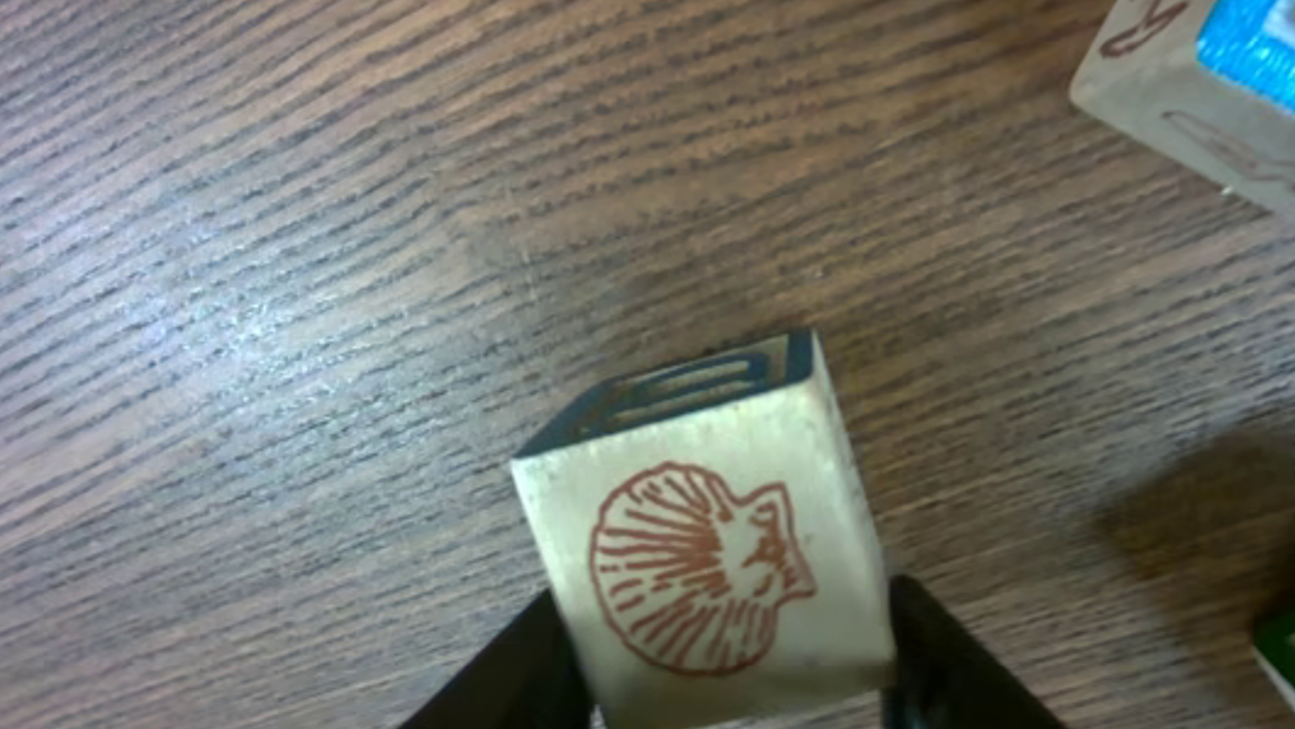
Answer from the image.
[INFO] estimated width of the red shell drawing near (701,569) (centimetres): 2.0
